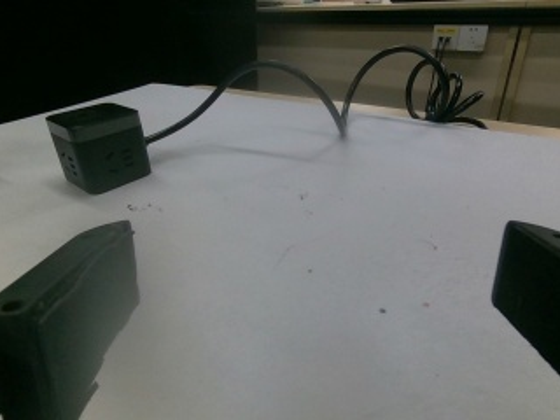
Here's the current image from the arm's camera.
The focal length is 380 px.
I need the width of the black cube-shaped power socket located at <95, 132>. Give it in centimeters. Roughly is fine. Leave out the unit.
7
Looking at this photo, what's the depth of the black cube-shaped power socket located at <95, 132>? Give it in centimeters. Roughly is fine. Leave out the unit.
29
